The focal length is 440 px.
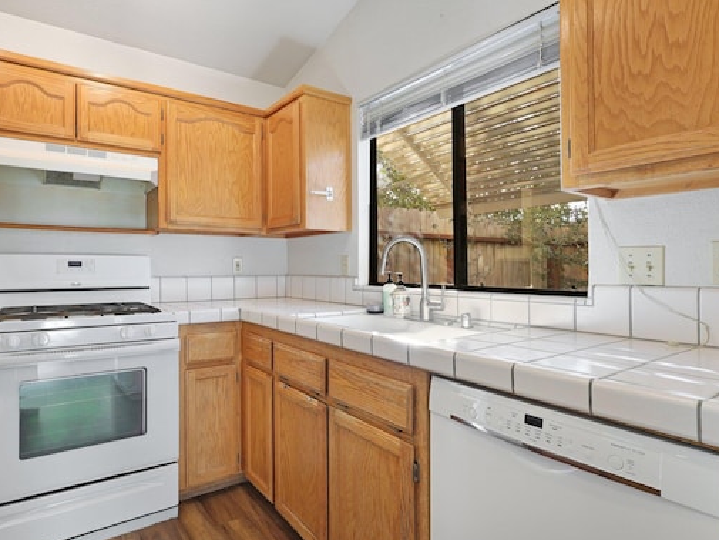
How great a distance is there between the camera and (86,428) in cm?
175

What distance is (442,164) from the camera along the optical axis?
2.15 m

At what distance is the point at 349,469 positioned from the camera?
1.46 m

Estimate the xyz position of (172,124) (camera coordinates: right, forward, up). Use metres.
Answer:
(-1.02, 2.32, 0.79)

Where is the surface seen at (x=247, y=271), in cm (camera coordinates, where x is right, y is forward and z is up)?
(-76, 289, -1)

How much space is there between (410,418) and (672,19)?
3.64 feet

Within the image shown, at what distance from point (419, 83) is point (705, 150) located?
1.39 m

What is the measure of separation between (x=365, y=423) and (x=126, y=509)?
1228 millimetres

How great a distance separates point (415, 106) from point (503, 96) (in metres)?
0.43

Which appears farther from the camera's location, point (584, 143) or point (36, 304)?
point (36, 304)

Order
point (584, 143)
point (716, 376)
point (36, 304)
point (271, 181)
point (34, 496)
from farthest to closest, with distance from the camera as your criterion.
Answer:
point (271, 181) > point (36, 304) > point (34, 496) > point (584, 143) > point (716, 376)

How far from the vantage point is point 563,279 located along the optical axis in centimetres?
167

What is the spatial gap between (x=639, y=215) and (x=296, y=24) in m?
2.09

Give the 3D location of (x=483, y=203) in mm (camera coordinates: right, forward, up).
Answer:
(534, 1961, 293)

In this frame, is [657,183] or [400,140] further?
[400,140]

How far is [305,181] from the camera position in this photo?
2.32m

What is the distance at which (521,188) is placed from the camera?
183 centimetres

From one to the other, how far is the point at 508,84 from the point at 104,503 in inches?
92.9

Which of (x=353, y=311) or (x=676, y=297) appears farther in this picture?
(x=353, y=311)

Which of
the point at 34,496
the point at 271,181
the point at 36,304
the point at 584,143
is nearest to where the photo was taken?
the point at 584,143

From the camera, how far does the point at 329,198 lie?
7.91ft

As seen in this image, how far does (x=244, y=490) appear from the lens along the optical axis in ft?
7.21

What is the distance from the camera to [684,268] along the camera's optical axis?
1246 millimetres
